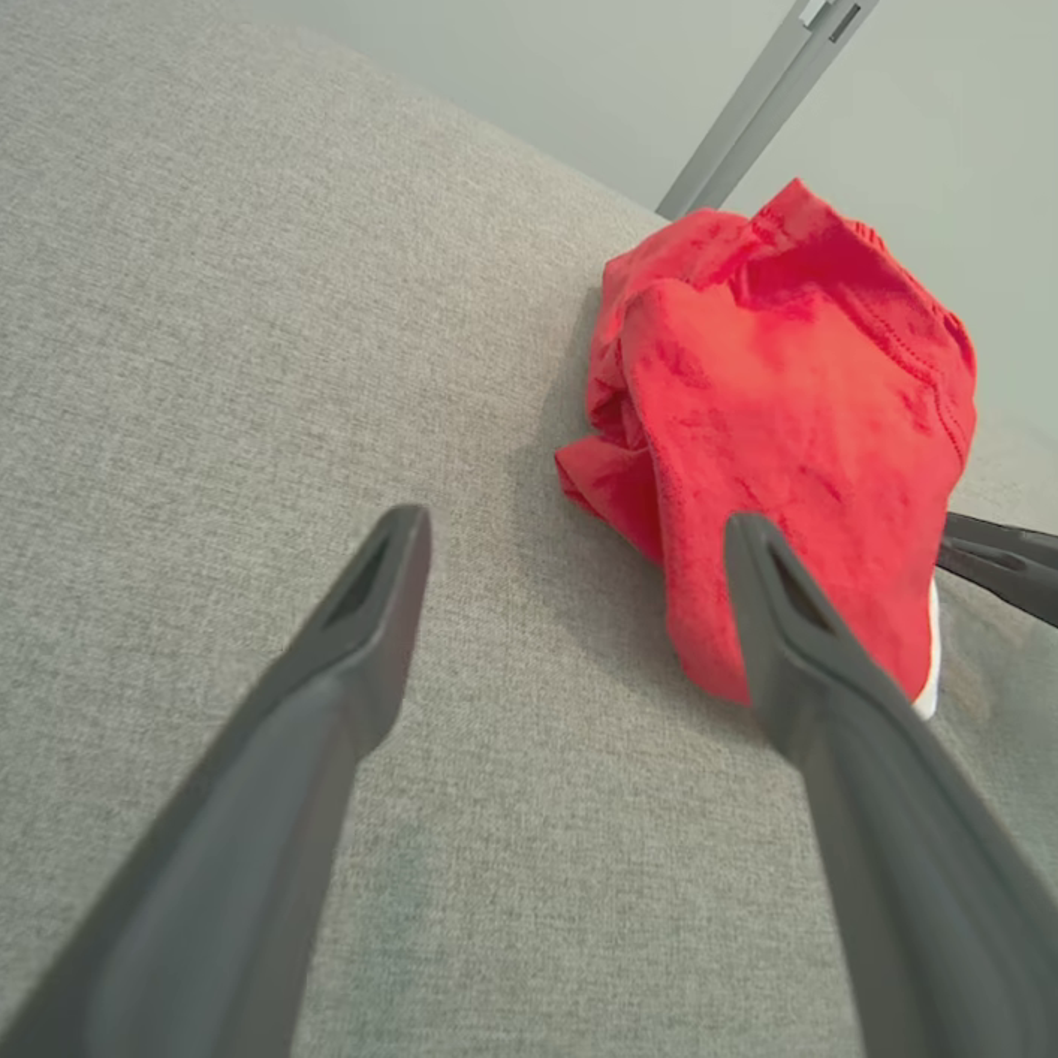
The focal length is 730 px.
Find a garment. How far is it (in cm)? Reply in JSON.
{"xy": [786, 413], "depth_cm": 19.1}
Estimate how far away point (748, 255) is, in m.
0.204
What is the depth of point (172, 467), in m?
0.171
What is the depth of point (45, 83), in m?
0.224
